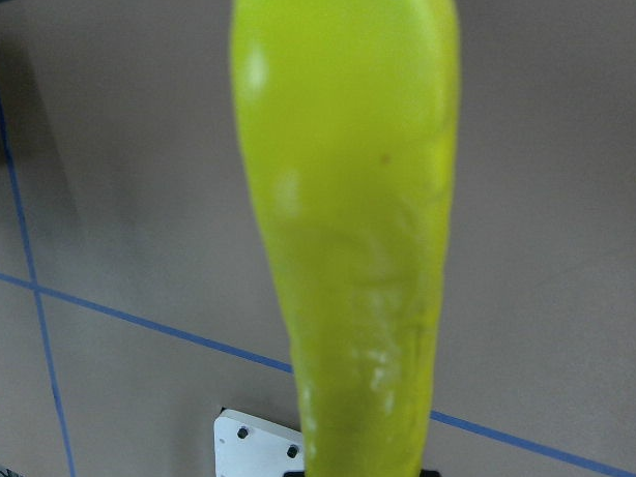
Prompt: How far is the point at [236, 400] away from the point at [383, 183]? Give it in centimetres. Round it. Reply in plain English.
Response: Straight-line distance, the point at [236, 400] to the point at [383, 183]: 40 cm.

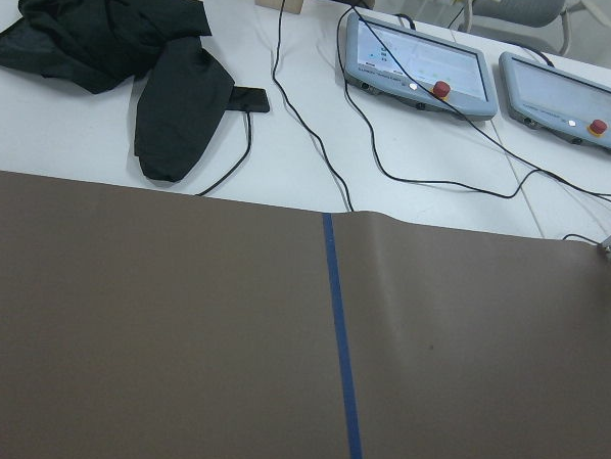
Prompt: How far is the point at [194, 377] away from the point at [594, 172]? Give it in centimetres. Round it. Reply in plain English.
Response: Straight-line distance, the point at [194, 377] to the point at [594, 172]: 87 cm.

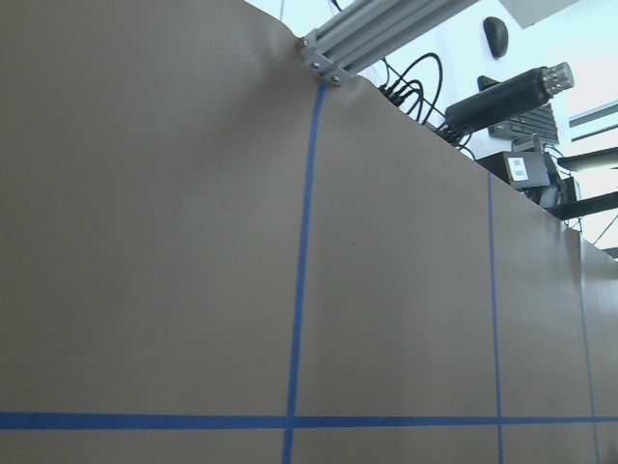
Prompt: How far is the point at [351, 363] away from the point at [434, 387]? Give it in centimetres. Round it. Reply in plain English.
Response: Straight-line distance, the point at [351, 363] to the point at [434, 387]: 15 cm.

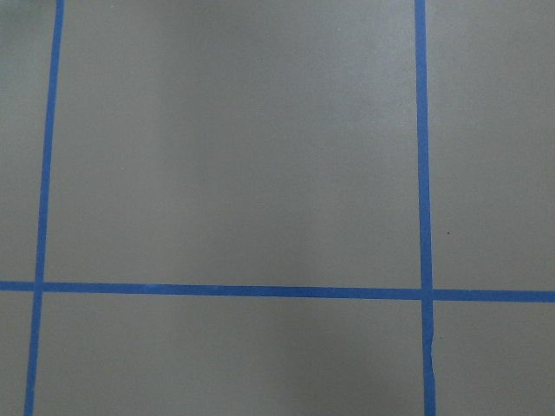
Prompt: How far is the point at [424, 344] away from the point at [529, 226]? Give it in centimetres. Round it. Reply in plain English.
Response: Straight-line distance, the point at [424, 344] to the point at [529, 226]: 14 cm.

